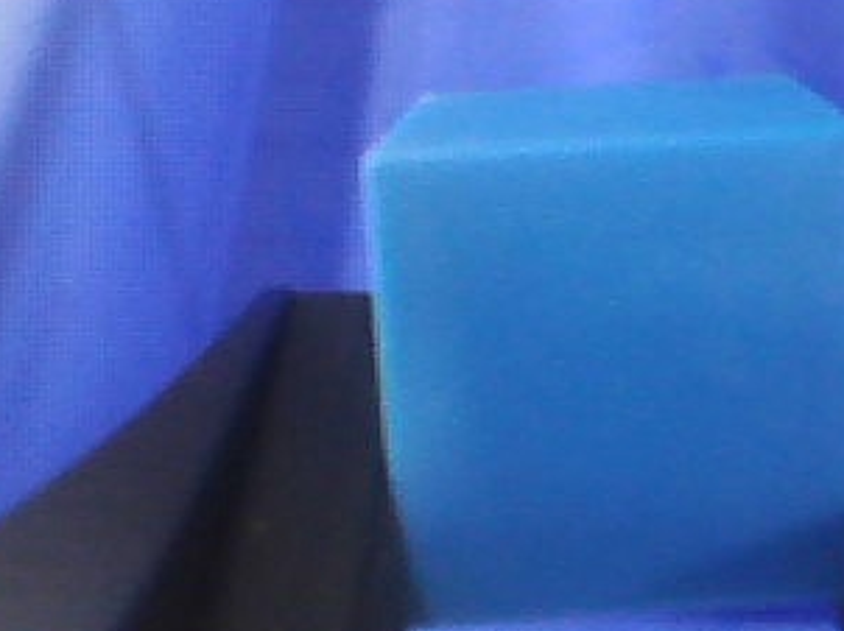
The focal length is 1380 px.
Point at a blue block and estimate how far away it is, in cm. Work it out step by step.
Position in the image: (621, 272)
Opposite edges: (612, 88), (642, 607)
Span in the image = √((642 - 612)² + (607 - 88)²) = 520 px
Physical span ≈ 3.8 cm
Distance = focal length · physical span / span in the image = 1380 · 3.8 / 520 = 10.1 cm
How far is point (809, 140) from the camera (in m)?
0.091
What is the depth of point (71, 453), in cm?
24.5
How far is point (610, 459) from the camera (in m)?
0.097
